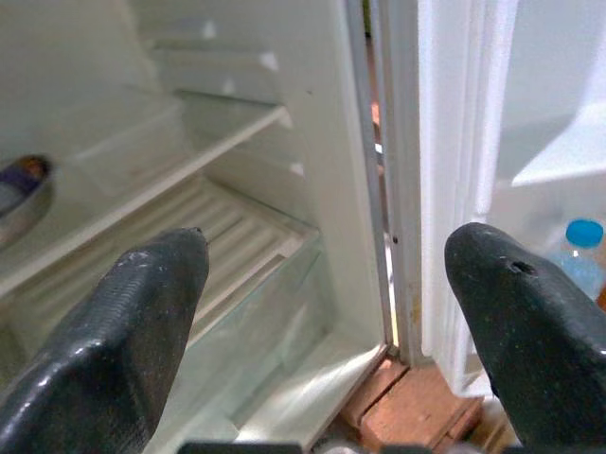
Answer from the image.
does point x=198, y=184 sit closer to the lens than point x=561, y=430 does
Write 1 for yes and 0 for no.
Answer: 0
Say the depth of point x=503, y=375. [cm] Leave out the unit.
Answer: 7.7
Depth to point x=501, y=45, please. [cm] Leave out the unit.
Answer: 27.9
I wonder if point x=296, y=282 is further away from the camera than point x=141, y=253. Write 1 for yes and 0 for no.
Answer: 1
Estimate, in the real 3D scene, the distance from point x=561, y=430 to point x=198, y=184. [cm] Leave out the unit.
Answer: 65.9
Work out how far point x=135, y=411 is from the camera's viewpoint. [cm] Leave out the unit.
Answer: 6.5
